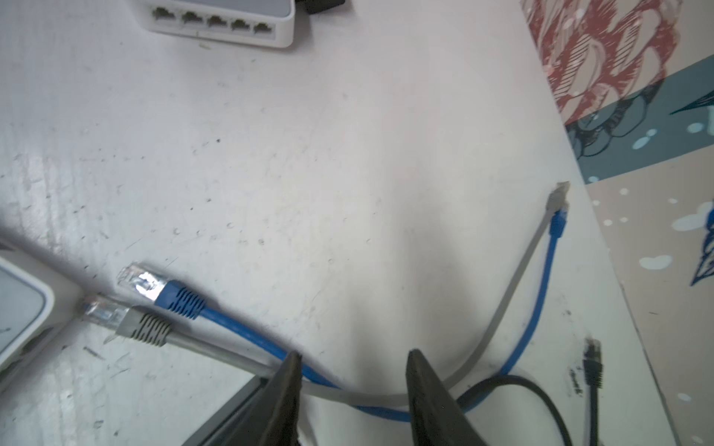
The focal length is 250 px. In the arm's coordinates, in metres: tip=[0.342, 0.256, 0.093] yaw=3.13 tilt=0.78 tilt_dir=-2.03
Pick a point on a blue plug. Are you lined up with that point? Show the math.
Blue plug: pixel (166, 294)
Where the gripper would land if it went straight down: (304, 325)
Offset right in the picture ≈ -0.078 m
Offset up in the picture ≈ 0.022 m
Picture right, in the arm's axes = (cos(yaw), sin(yaw)) = (cos(3.13), sin(3.13)) = (-1.000, 0.012)
Picture up, in the arm's axes = (-sin(yaw), cos(yaw)) = (-0.012, -1.000)
Move = offset right × picture right + offset up × picture up = -0.078 × (-1.000, 0.012) + 0.022 × (-0.012, -1.000) = (0.078, -0.023) m
New position = tip + move = (0.342, 0.256) + (0.078, -0.023) = (0.420, 0.233) m
Distance to move = √(0.078² + (-0.023)²) = 0.081 m
Lined up (within 0.02 m)? 0.081 ≥ 0.02, so no
